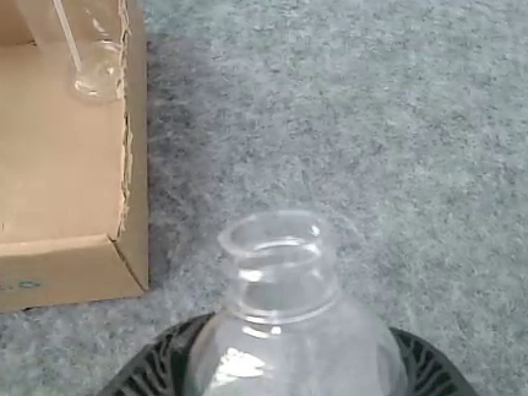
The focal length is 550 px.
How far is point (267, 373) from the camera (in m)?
0.12
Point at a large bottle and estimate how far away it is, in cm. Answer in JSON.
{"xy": [295, 385], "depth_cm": 11.4}
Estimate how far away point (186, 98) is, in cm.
28.4
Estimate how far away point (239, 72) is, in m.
0.29
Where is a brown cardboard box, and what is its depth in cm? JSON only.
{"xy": [37, 207], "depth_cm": 25.5}
